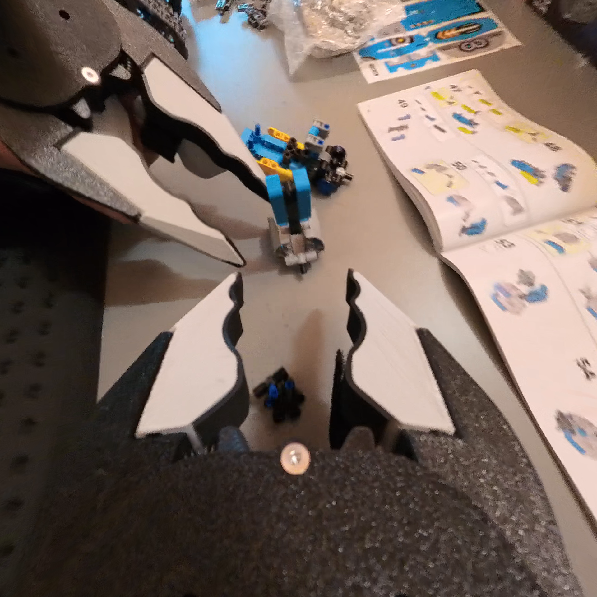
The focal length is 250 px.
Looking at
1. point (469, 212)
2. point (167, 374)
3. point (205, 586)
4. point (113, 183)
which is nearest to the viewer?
point (205, 586)

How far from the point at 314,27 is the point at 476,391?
356 mm

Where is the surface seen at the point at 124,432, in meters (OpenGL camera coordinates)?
(-0.042, -0.032, -0.060)

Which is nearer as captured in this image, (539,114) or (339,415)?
(339,415)

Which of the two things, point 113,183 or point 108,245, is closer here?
point 113,183

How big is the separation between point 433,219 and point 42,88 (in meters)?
0.231

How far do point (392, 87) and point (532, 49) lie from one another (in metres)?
0.153

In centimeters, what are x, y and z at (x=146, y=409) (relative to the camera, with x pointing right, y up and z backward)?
(-3.9, -2.9, -6.5)

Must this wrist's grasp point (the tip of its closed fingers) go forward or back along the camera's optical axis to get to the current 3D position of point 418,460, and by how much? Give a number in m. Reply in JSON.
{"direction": "back", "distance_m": 0.098}

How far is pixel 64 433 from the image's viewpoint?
16.2cm

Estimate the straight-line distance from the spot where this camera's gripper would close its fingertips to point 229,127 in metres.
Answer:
0.104

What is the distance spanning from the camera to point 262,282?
203mm

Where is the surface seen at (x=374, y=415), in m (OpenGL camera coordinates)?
(0.020, -0.031, -0.066)

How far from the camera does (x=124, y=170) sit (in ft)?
0.419

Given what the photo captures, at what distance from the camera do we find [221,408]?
6.6 cm

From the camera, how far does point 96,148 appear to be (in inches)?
4.80

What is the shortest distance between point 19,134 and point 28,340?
0.144 m

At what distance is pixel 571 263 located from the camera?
6.72 inches

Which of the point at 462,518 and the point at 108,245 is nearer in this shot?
the point at 462,518

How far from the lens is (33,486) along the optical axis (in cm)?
14.8

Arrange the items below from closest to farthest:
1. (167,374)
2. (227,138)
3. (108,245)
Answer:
(167,374)
(227,138)
(108,245)

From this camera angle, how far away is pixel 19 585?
0.434ft

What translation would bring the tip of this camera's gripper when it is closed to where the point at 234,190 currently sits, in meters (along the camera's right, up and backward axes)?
(-0.060, 0.087, -0.085)

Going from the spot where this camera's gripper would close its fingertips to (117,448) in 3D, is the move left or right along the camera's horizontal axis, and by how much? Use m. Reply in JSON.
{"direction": "left", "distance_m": 0.040}

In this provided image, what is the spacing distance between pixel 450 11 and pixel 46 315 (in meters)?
0.524

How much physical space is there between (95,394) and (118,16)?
22.8 centimetres

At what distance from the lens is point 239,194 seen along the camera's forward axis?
23.5 cm
